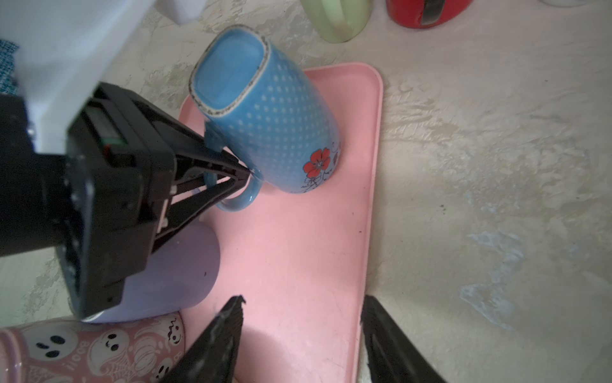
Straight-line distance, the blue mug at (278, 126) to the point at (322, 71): 5.3 in.
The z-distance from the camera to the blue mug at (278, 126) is 5.1 in.
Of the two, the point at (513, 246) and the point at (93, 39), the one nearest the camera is the point at (93, 39).
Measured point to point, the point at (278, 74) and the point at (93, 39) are 2.9 in apart.
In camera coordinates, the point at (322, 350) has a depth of 6.7 in.
